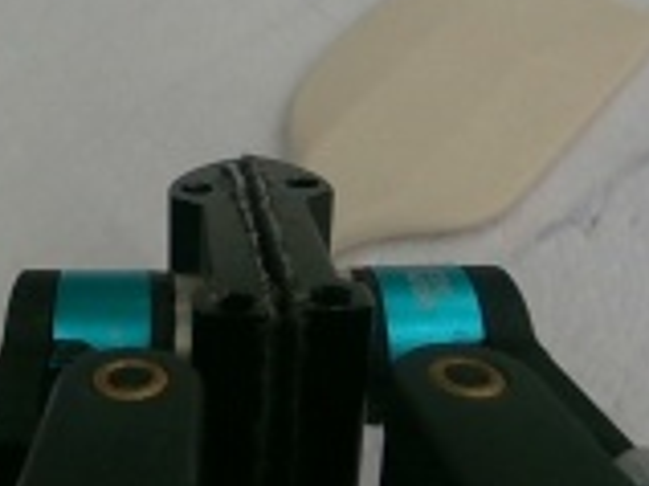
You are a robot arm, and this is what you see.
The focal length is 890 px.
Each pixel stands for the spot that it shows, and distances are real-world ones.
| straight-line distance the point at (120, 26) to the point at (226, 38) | 0.019 m |
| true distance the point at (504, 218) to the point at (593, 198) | 0.013 m |
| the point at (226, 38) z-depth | 0.149 m |
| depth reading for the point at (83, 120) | 0.139 m |
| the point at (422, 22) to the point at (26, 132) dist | 0.068 m |
